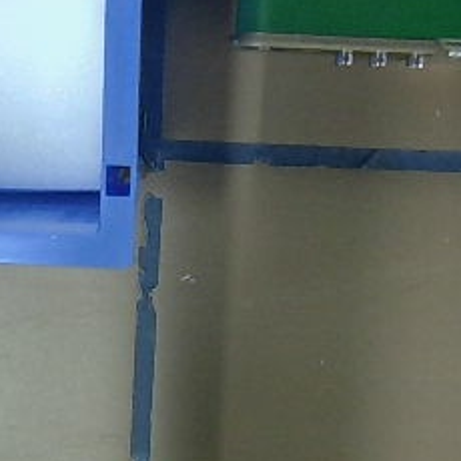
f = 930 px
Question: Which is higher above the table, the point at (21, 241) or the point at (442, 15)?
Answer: the point at (21, 241)

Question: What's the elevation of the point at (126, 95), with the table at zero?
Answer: around 13.2 cm

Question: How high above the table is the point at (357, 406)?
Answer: around 0.0 cm

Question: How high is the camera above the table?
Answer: around 44.6 cm

